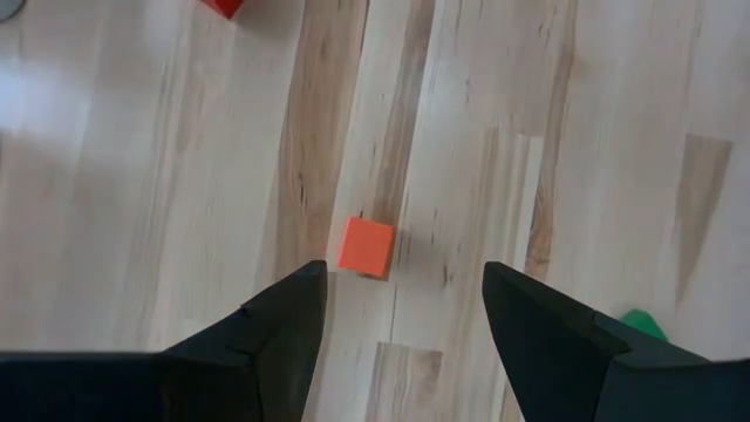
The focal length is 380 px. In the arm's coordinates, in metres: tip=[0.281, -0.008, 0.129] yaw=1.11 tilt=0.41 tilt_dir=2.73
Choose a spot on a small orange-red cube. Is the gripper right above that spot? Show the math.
Small orange-red cube: pixel (366, 245)
Going straight down, the gripper lands at: (397, 256)
Offset right in the image ≈ -0.020 m
Offset up in the image ≈ 0.008 m
Image right, in the arm's axes = (cos(yaw), sin(yaw)) = (cos(1.11), sin(1.11)) = (0.445, 0.896)
Image up, in the arm's axes = (-sin(yaw), cos(yaw)) = (-0.896, 0.445)
Move = offset right × image right + offset up × image up = -0.020 × (0.445, 0.896) + 0.008 × (-0.896, 0.445) = (-0.016, -0.014) m
Goal = tip + move = (0.281, -0.008) + (-0.016, -0.014) = (0.265, -0.022) m
Distance to move = √((-0.016)² + (-0.014)²) = 0.021 m
Lined up (within 0.02 m)? 0.021 ≥ 0.02, so no
